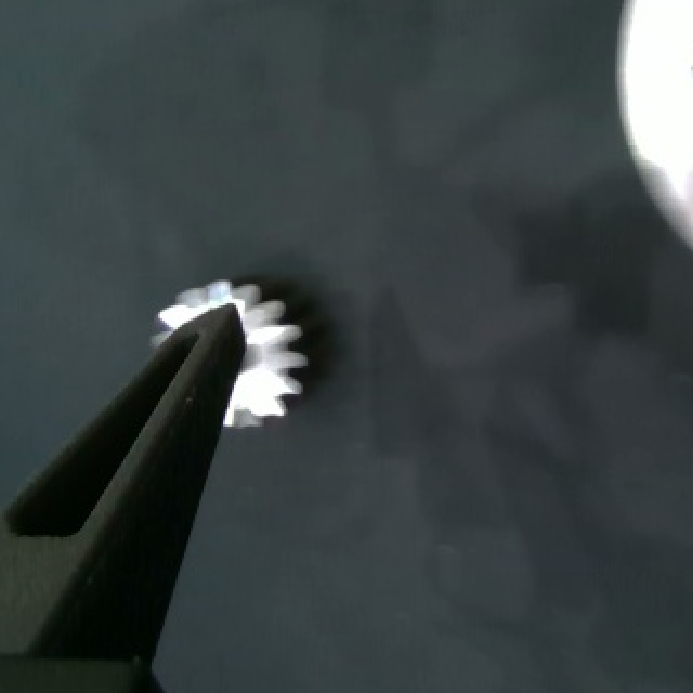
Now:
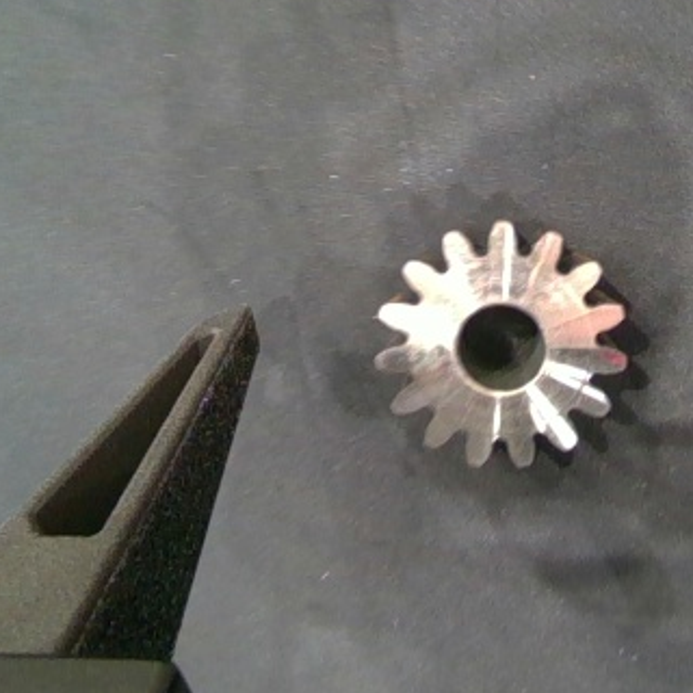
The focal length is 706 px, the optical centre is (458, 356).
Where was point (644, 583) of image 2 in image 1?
[449, 503]
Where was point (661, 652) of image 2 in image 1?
[466, 554]
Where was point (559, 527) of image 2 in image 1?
[388, 462]
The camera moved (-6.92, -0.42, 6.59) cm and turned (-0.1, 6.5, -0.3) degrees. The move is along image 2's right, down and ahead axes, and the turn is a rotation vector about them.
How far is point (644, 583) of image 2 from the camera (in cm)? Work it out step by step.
In image 1: (449, 503)
Lens distortion: small
With the camera's turn undone = (449, 503) rotated by (0.1, -6.5, 0.3) degrees = (368, 503)
Parallax in x = 368 - 644 = -276 px
Pixels from centre = 368 - 458 = -90 px
Depth = (focal length × move right - pixels from centre × move ahead) / parallax = (706 × (-6.92) - (-90) × 6.59) / (-276) = (-4885.52 - (-593.1)) / (-276) = -4292.42 / (-276) = 15.6 cm
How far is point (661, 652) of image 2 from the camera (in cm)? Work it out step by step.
In image 1: (466, 554)
Lens distortion: small
With the camera's turn undone = (466, 554) rotated by (0.1, -6.5, 0.3) degrees = (385, 554)
Parallax in x = 385 - 661 = -276 px
Pixels from centre = 385 - 458 = -73 px
Depth = (focal length × move right - pixels from centre × move ahead) / parallax = (706 × (-6.92) - (-73) × 6.59) / (-276) = (-4885.52 - (-481.07)) / (-276) = -4404.45 / (-276) = 16.0 cm
